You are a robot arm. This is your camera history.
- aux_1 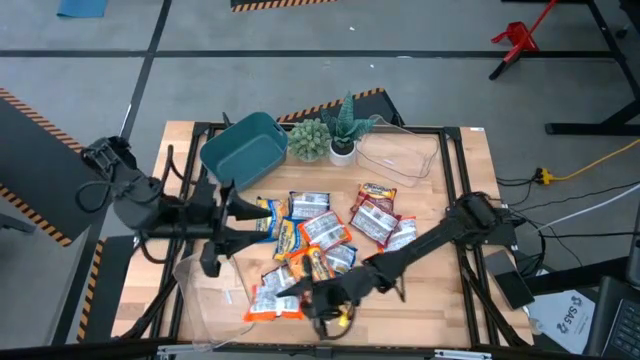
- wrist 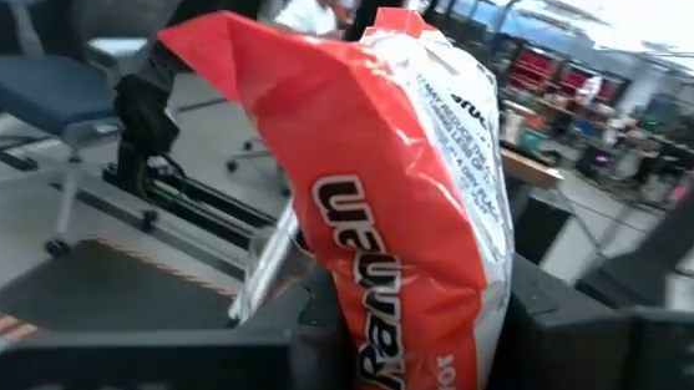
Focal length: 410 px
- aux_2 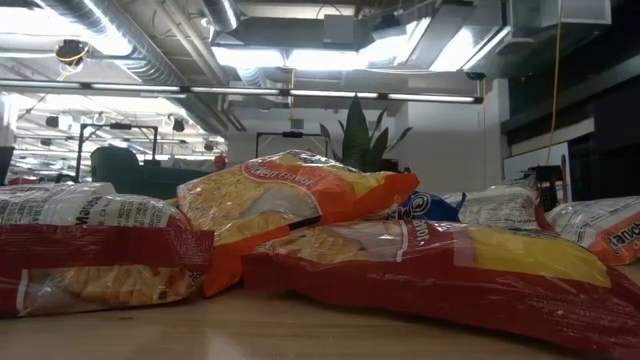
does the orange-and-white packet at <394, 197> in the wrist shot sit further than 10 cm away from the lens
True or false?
False.
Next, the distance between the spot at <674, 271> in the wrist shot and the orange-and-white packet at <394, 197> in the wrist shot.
Approx. 47.9 cm.
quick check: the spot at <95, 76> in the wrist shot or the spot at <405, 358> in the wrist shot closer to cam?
The spot at <405, 358> in the wrist shot.
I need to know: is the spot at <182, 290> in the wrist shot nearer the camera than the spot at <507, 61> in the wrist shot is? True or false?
True.
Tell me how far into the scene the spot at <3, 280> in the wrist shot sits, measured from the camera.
Approx. 138.1 cm.
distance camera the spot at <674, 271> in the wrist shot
Approx. 40.3 cm.
